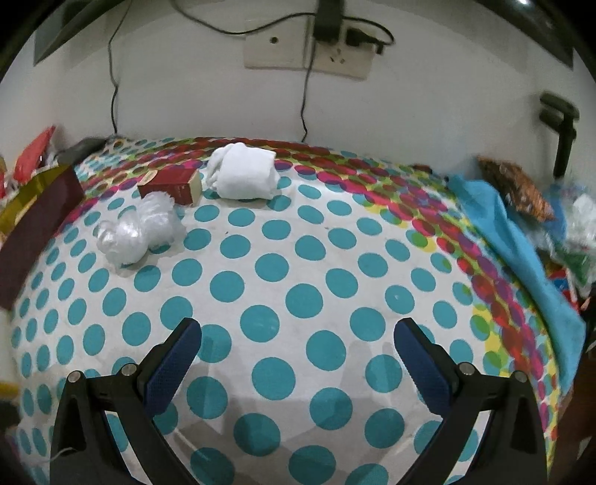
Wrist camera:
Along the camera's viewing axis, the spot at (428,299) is 15.3 cm out.
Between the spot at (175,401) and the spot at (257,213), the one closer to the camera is the spot at (175,401).
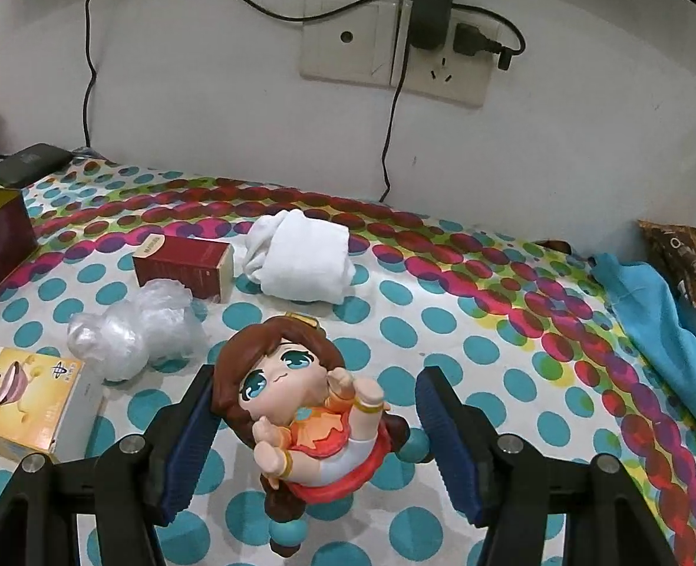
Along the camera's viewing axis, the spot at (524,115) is 27.9 cm out.
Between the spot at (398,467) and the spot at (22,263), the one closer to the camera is the spot at (398,467).
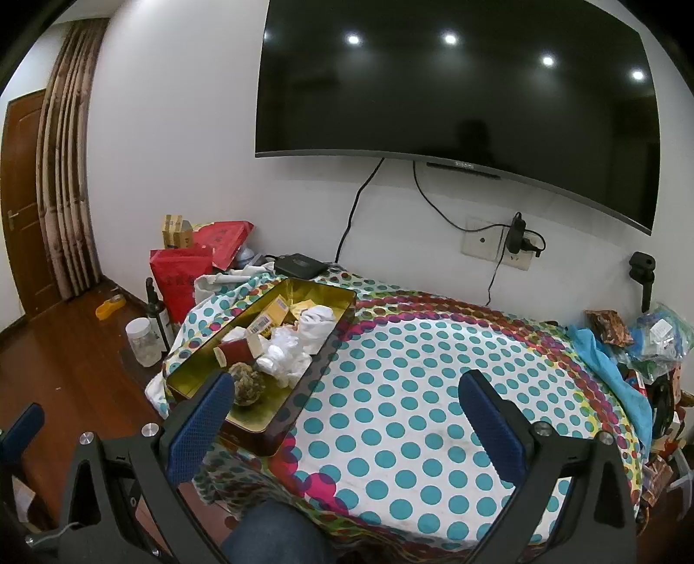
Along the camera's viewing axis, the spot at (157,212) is 97.9 cm out.
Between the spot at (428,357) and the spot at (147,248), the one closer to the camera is the spot at (428,357).
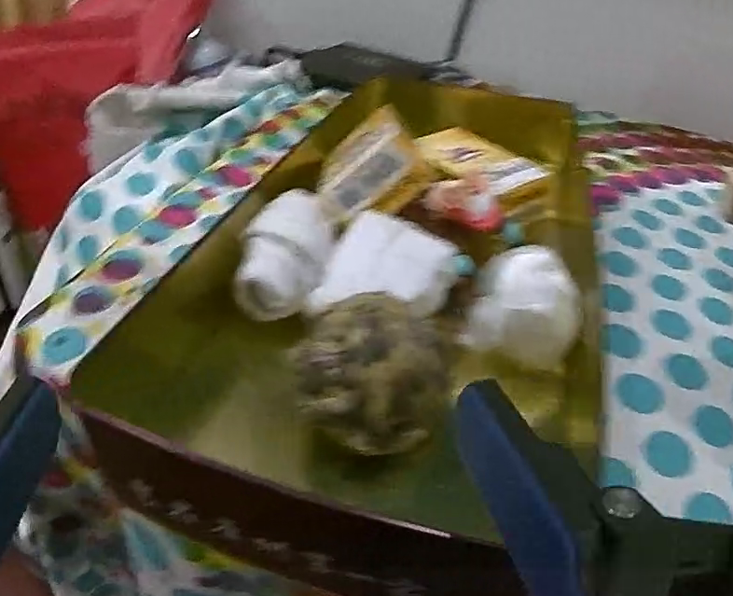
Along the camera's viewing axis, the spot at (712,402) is 23.2 cm out.
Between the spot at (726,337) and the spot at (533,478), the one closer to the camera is the spot at (533,478).
